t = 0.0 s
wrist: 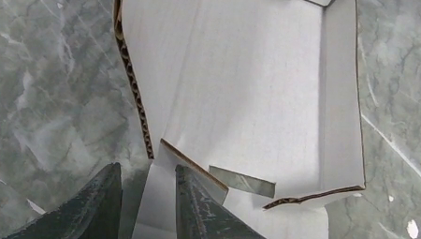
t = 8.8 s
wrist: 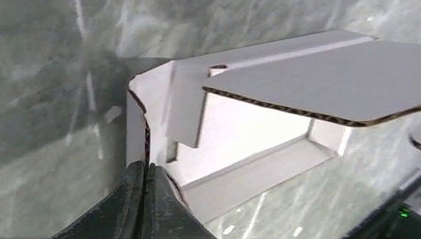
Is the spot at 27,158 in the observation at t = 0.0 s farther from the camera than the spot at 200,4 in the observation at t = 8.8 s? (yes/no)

no

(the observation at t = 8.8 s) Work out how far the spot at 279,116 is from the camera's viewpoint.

25 cm

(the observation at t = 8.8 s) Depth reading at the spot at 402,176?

51 cm

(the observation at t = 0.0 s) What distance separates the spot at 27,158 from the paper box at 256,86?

11 cm

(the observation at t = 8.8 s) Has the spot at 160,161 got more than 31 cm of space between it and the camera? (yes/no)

no

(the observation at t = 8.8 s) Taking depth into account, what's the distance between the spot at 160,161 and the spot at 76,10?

8 cm

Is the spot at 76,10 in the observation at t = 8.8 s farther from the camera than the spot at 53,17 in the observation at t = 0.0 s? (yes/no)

no

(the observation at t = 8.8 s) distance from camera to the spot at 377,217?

49 cm

